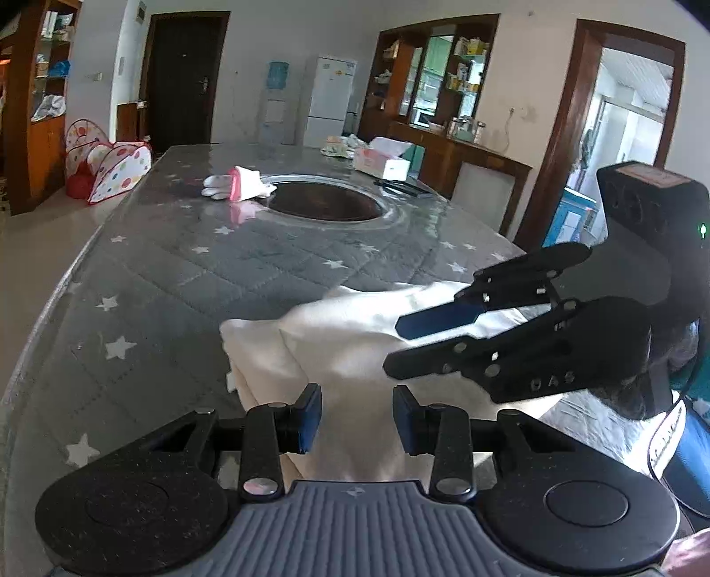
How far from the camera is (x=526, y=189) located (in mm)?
2005

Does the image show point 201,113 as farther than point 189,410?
Yes

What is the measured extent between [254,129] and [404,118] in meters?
1.926

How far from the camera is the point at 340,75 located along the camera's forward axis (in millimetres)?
3256

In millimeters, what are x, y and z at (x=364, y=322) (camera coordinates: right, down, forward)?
(5, 8, 231)

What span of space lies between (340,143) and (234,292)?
84.6 centimetres

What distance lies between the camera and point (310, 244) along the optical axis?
0.382 meters

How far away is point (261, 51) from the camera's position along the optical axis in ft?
9.765

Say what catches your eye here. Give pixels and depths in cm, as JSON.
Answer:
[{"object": "counter", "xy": [187, 275], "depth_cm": 28.4}]

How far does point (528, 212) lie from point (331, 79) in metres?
2.845

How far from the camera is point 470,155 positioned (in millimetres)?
1725

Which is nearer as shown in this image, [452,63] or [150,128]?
[452,63]

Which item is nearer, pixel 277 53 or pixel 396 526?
pixel 396 526

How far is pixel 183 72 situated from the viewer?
2.779 meters

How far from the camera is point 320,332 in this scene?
0.693 feet

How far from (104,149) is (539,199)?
3.695m

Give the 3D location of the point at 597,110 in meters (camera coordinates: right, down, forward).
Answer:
(2.597, -2.159, 2.357)

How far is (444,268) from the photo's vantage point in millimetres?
401
